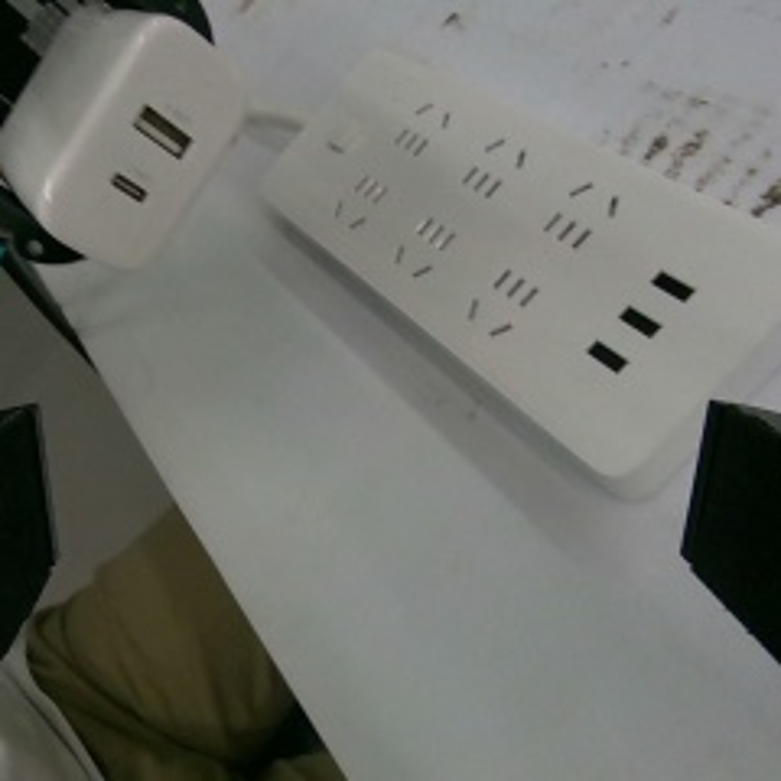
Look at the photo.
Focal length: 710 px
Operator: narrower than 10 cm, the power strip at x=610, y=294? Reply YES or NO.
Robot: YES.
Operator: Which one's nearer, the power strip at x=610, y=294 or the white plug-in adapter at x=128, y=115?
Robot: The white plug-in adapter.
